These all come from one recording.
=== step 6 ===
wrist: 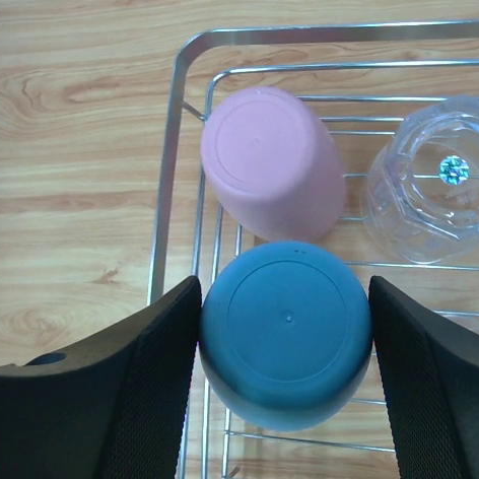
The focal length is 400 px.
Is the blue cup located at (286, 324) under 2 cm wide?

no

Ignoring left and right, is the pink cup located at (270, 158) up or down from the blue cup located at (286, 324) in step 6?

up

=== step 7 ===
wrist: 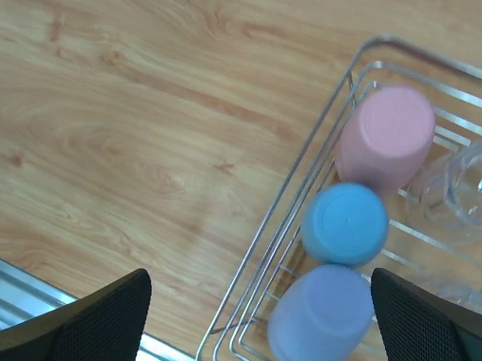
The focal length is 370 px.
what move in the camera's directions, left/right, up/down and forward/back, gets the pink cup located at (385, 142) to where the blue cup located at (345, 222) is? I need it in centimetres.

left by 2.8 cm, then down by 5.6 cm, then forward by 0.1 cm

